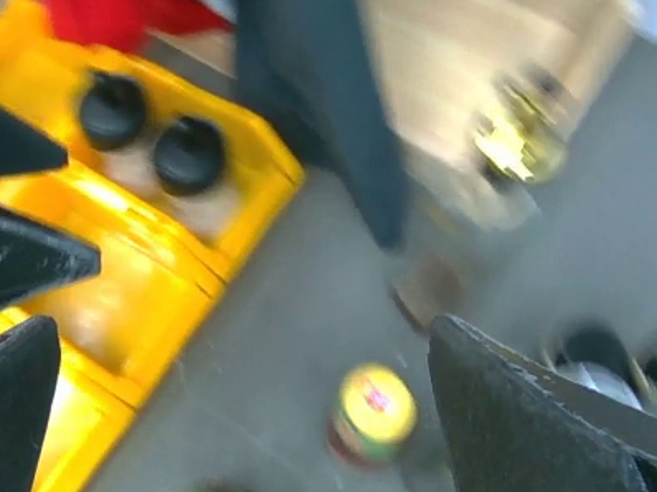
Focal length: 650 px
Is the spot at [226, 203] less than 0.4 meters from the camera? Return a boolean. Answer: false
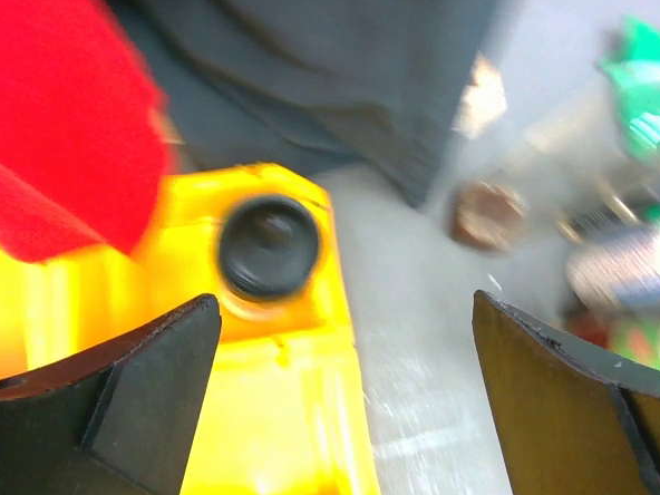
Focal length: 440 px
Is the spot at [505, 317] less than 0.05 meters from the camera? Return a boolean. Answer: false
